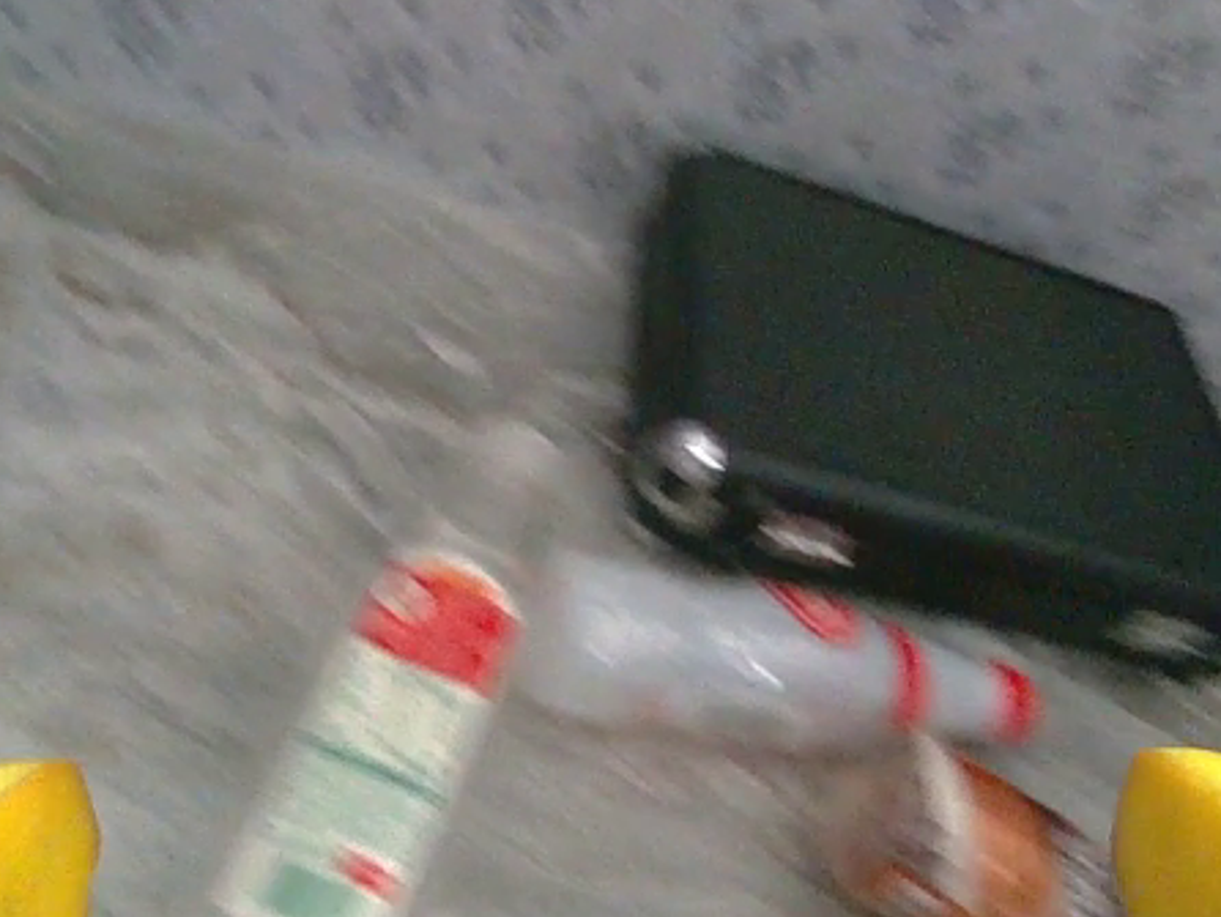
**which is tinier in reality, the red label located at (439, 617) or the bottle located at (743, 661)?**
red label

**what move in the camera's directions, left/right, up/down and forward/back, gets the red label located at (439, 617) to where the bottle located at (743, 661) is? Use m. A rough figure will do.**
right 0.10, down 0.02, forward 0.05

